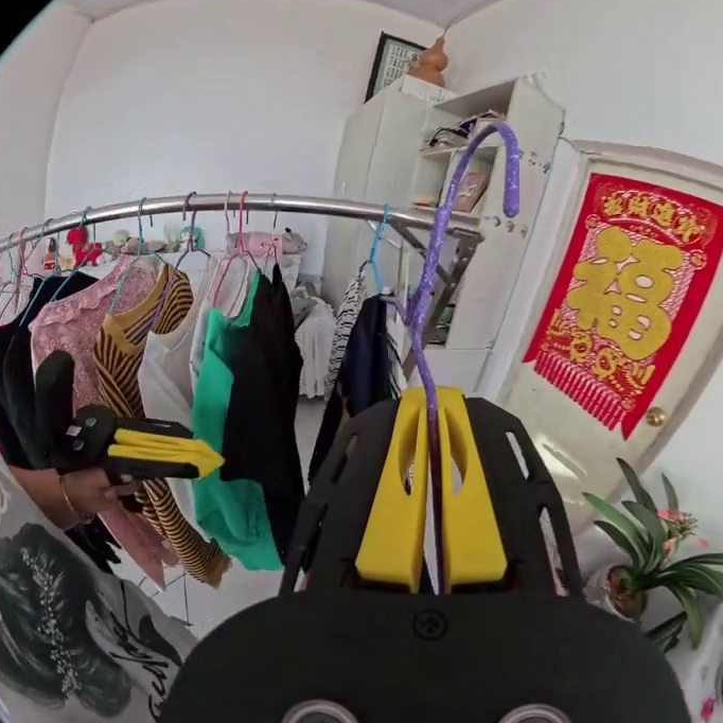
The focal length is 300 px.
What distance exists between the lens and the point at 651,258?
0.75m

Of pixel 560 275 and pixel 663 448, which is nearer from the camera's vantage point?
pixel 663 448

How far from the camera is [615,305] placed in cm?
92.2

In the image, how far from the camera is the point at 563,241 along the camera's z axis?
3.689 feet

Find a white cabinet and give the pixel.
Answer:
(439, 182)

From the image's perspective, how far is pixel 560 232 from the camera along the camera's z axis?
111.9 cm

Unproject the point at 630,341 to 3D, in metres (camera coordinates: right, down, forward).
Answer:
(1.060, -0.110, 0.870)

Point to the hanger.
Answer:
(439, 235)

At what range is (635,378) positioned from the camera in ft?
2.79

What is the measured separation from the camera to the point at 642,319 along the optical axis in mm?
809

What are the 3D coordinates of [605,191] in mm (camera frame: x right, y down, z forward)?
(1010, -791, 892)

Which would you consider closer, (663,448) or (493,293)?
(663,448)

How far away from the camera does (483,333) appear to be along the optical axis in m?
1.41

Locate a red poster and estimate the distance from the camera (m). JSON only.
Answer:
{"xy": [630, 299], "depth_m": 0.857}

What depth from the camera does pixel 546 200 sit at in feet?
3.58

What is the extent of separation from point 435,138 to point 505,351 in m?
1.28

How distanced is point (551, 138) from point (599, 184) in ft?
0.98

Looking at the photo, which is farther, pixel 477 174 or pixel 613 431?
pixel 477 174

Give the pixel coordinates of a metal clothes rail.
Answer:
[227, 206]

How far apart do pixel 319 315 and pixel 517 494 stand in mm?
1901

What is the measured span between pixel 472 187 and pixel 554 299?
68.1 centimetres
